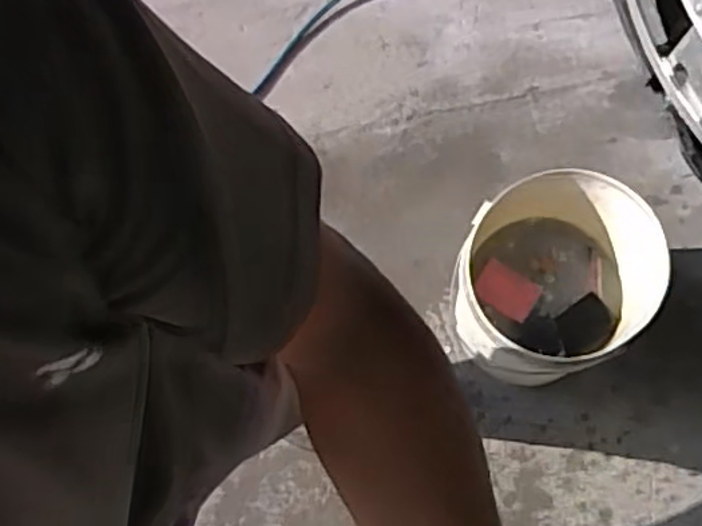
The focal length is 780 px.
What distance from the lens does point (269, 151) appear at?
12.85 inches

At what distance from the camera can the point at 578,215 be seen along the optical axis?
127.1cm

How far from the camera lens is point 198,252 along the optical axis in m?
0.290

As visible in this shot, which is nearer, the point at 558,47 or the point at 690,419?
the point at 690,419

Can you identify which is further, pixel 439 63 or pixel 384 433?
pixel 439 63

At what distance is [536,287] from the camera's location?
4.184 ft

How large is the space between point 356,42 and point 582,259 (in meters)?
0.627

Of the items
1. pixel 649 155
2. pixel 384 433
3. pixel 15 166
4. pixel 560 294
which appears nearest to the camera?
pixel 15 166

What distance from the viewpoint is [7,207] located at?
0.213 metres

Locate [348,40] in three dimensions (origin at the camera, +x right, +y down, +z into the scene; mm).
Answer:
(-5, -440, 1533)

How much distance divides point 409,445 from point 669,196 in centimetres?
125.1

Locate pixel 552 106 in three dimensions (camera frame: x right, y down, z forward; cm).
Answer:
(40.0, -31.1, 152.3)

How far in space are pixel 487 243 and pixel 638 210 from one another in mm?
246

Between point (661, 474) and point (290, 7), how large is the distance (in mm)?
1127

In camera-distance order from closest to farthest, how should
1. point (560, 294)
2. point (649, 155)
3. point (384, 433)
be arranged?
point (384, 433), point (560, 294), point (649, 155)

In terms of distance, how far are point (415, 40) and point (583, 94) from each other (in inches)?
13.88

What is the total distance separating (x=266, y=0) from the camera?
1547mm

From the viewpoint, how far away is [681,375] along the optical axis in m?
1.390

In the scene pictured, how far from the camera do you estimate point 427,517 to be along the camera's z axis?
0.418 metres

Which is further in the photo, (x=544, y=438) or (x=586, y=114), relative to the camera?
(x=586, y=114)

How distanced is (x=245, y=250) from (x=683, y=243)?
53.71 inches

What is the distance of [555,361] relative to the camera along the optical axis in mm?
1074

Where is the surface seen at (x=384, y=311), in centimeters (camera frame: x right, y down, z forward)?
(1.8, 2.6, 40.6)
